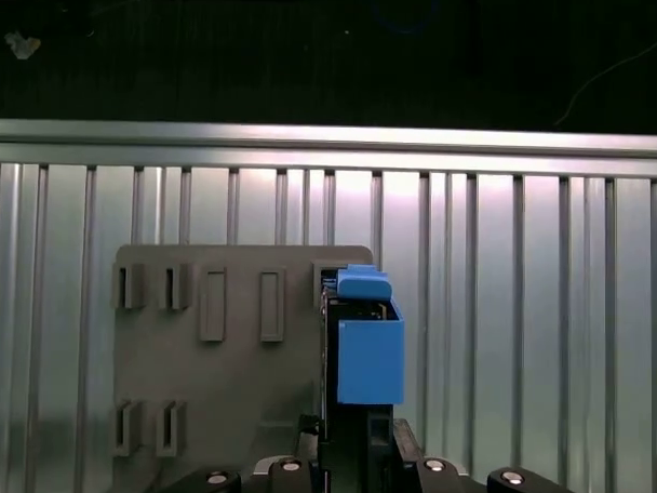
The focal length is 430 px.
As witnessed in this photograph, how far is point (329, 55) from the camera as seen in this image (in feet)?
3.875

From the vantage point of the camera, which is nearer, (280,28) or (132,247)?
(132,247)

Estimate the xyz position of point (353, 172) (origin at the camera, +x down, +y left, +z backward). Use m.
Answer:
(-0.062, -0.021, -0.357)

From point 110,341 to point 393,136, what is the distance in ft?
0.939

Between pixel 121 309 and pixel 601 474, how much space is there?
1.370 ft

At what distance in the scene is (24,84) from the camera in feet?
3.851

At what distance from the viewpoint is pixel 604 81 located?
1.210 meters

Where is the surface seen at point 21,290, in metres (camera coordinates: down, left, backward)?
(0.036, 0.251, -0.344)

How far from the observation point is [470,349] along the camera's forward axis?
0.353 m

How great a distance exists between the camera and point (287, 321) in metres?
0.341

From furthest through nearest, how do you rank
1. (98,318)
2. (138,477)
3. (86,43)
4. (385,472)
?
(86,43)
(98,318)
(138,477)
(385,472)

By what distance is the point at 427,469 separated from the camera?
0.109 meters

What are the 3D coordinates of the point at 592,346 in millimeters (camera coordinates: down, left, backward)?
(84, -222, -355)

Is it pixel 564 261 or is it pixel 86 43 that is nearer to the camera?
pixel 564 261

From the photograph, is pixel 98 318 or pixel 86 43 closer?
pixel 98 318

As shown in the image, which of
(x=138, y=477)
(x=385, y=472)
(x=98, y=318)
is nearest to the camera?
(x=385, y=472)

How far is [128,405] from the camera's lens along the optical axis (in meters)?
0.322

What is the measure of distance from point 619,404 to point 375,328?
339mm

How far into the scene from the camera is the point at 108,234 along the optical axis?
34.8 cm

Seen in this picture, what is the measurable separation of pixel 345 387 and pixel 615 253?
33.5 cm

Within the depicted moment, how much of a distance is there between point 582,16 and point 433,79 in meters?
0.473

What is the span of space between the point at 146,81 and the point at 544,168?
44.49 inches

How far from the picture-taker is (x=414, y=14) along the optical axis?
1192 millimetres
